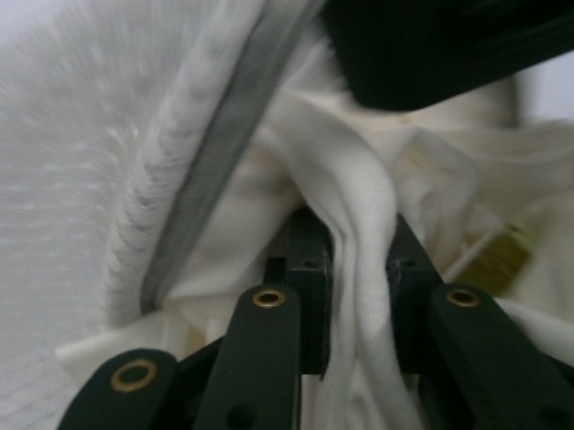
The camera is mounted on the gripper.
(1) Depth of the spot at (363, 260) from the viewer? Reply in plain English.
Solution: The depth of the spot at (363, 260) is 8.0 cm.
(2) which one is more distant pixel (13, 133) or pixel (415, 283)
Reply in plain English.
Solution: From the camera's viewpoint, the farther of pixel (13, 133) and pixel (415, 283) is pixel (13, 133).
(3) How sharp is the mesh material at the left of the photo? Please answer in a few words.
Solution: Blurry and lacking sharp detail.
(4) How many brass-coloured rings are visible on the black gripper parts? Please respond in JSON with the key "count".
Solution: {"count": 3}
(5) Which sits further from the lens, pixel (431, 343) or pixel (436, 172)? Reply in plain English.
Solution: For pixel (436, 172) versus pixel (431, 343), the deeper object is pixel (436, 172).
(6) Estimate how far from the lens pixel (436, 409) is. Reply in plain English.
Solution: From where the picture was taken, pixel (436, 409) is about 6.6 cm away.
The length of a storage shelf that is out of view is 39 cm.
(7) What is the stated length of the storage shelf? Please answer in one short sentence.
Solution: The stated length of the storage shelf is 39 cm.
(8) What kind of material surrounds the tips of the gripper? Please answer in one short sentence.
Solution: The tips are surrounded by white and cream-coloured fabric.
